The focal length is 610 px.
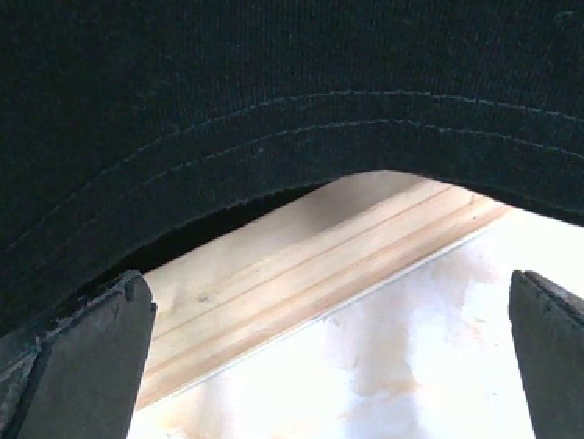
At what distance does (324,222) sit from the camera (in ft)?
0.62

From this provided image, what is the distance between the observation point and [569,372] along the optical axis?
0.11 metres

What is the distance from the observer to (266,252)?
0.19 m

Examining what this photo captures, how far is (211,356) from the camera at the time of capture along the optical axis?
216mm

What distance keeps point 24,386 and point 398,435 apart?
0.14 meters

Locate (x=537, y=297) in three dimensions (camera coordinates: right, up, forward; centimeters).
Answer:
(5.1, -1.6, 12.5)

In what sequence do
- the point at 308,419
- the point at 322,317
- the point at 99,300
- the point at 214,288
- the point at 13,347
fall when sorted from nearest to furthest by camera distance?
the point at 13,347, the point at 99,300, the point at 214,288, the point at 308,419, the point at 322,317

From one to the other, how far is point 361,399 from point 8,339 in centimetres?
13.7

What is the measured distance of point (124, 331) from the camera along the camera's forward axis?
133 millimetres

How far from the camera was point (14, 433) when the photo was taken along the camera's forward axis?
8.9cm

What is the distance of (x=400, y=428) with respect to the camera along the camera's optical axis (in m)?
0.20

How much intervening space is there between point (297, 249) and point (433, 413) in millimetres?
74

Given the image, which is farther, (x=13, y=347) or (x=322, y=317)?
(x=322, y=317)

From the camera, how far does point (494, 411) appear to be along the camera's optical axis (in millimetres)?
200

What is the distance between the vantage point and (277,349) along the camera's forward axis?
22.7 cm

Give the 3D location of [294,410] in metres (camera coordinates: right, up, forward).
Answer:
(0.001, -0.066, 0.213)

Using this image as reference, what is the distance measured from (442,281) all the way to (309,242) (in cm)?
6.8

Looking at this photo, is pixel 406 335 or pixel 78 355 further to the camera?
pixel 406 335

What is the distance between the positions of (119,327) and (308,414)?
0.10 metres

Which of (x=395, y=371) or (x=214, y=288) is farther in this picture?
(x=395, y=371)

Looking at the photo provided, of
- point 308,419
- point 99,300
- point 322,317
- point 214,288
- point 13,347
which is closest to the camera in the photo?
point 13,347

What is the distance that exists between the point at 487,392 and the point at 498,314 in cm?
3.0

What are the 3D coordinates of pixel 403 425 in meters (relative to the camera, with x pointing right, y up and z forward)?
(0.038, -0.069, 0.204)
